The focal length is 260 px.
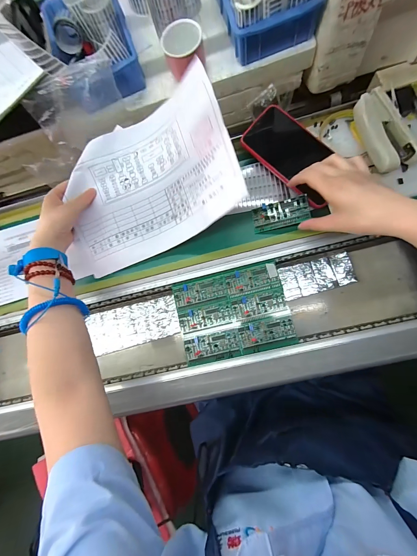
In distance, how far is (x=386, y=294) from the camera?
47.0cm

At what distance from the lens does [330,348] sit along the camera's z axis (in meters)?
0.361

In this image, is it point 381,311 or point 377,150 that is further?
point 381,311

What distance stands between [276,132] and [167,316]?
1.651 feet

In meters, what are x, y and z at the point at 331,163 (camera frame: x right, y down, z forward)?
(0.153, -0.141, 0.318)

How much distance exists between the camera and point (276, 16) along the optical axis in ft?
1.149

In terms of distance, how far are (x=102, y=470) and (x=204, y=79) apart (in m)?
0.449

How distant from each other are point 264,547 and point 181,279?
0.308 meters

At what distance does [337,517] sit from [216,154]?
375 mm

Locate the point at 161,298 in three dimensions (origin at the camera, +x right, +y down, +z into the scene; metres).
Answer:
(-0.094, 0.041, 0.514)

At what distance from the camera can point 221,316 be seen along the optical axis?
39.9cm

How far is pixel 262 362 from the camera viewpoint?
371 mm

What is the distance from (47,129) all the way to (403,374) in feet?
2.488

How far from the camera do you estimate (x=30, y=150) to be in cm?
49.9

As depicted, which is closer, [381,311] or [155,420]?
[381,311]

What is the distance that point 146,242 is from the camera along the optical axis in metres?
0.412

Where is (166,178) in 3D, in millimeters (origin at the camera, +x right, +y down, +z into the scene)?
(-65, -155, 396)

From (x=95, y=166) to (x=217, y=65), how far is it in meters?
0.263

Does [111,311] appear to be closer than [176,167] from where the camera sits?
No

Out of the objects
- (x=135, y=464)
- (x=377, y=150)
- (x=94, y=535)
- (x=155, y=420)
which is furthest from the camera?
(x=155, y=420)

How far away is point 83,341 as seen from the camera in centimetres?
32.9

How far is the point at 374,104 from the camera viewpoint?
35.5 centimetres

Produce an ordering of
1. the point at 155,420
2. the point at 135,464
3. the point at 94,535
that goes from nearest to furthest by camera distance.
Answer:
the point at 94,535, the point at 135,464, the point at 155,420
